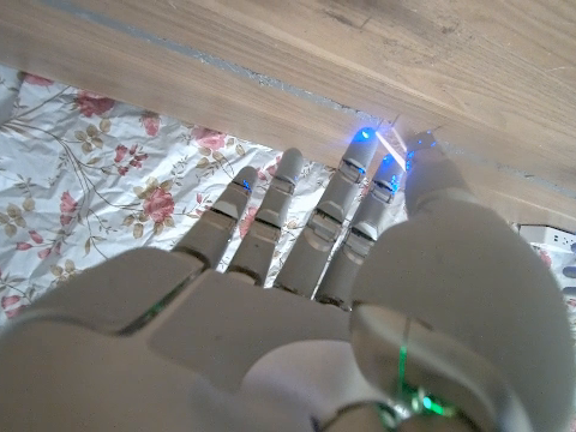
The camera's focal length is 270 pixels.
Which has the lower depth value, pixel (432, 67) or pixel (151, 222)? Answer in a sentence. Answer: Of pixel (432, 67) and pixel (151, 222), the lower depth value goes to pixel (432, 67).
What distance is pixel (72, 175) from the camera at? Answer in a sentence. Answer: The z-distance from the camera to pixel (72, 175) is 50.7 centimeters.
From the camera's point of view, which is nearer: pixel (359, 18) or pixel (162, 205)? Answer in a sentence. Answer: In this photo, of pixel (359, 18) and pixel (162, 205), the one closer to the camera is pixel (359, 18).
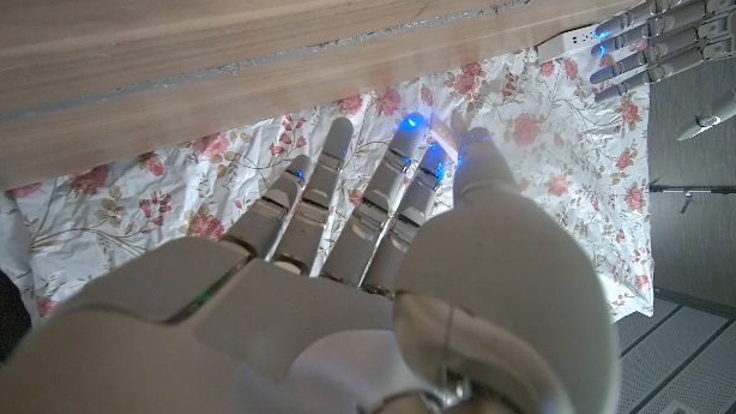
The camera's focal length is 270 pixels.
Which has the lower depth value, pixel (650, 333) or pixel (525, 183)? Answer in a sentence. Answer: Of pixel (650, 333) and pixel (525, 183), the lower depth value goes to pixel (525, 183).
What distance is pixel (550, 108) from the camera at? Answer in a sentence. Answer: The z-distance from the camera to pixel (550, 108) is 67.9 centimeters.
From the camera's point of view, which is nearer: pixel (457, 66) or pixel (381, 49)? Answer in a sentence. Answer: In this photo, of pixel (457, 66) and pixel (381, 49), the one closer to the camera is pixel (381, 49).
